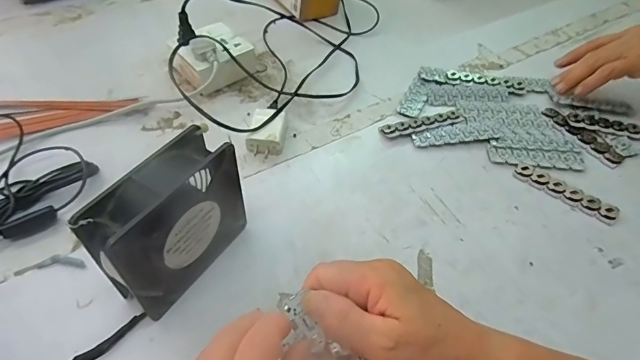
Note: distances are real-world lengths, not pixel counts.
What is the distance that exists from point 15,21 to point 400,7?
613 mm

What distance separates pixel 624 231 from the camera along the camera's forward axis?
413 mm

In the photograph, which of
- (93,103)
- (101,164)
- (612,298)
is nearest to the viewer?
(612,298)

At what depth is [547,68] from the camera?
0.575 metres

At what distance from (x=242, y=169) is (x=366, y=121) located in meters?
0.172

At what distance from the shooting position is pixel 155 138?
478 mm

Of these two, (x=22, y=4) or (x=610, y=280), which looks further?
(x=22, y=4)

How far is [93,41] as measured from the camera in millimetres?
599

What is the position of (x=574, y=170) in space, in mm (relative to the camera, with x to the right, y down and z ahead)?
(292, -11, 463)

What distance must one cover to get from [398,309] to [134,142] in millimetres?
372

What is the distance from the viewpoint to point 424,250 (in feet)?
1.289

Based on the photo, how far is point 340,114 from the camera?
20.53 inches

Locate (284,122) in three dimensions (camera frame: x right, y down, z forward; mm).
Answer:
(-43, -69, 481)

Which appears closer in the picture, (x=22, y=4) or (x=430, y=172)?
(x=430, y=172)

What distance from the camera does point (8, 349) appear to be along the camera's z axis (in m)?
0.316

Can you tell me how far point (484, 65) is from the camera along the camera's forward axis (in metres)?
0.600

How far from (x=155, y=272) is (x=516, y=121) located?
0.450 m

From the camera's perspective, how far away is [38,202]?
1.333 ft

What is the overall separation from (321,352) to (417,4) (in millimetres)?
633

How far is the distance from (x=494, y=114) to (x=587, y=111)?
0.120 meters

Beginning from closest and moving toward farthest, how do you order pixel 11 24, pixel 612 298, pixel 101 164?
1. pixel 612 298
2. pixel 101 164
3. pixel 11 24

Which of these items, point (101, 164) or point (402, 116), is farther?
point (402, 116)

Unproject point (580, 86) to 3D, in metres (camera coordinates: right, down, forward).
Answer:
(0.334, -0.119, 0.517)
